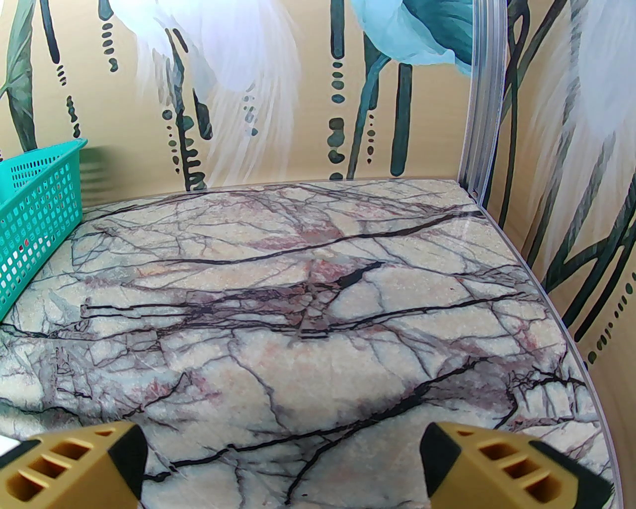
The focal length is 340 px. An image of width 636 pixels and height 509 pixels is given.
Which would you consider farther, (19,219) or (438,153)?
(438,153)

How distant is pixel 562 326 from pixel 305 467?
243 millimetres

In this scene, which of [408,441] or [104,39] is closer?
[408,441]

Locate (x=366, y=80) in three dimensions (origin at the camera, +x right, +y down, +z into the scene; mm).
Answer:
(99, -220, 362)

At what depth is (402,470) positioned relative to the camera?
0.150 m

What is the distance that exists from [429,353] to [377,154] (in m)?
0.299

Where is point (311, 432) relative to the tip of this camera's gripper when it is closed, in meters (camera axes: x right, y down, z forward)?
(0.012, 0.053, 0.086)

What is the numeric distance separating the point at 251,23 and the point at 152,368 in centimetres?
37.0

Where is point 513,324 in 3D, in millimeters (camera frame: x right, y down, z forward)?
(184, 54, 218)

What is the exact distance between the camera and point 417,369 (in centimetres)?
20.3

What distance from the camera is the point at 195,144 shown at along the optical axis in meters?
0.410

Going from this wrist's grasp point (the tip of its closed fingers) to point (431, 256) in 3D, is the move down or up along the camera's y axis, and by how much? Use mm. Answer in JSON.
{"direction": "up", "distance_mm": 50}

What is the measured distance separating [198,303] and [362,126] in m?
0.302

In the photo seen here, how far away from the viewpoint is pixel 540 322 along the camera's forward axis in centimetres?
21.4

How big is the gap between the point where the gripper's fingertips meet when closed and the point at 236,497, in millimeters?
103

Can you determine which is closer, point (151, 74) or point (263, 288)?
point (263, 288)

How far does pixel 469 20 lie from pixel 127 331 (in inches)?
20.66

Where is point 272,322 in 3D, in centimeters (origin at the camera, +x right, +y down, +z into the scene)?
(-1.0, 4.8, 24.4)

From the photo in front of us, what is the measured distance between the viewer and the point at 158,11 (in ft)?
0.953

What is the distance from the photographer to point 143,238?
0.341 m

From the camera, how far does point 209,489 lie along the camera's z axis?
0.148 m

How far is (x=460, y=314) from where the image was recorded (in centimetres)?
23.4

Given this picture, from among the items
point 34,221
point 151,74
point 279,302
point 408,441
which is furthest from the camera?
point 151,74

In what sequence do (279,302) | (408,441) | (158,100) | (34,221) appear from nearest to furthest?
(408,441) → (279,302) → (34,221) → (158,100)

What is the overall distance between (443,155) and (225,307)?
369mm

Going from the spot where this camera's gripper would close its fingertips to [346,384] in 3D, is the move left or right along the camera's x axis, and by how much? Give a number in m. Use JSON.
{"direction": "right", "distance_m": 0.036}

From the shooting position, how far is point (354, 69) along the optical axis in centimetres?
35.3
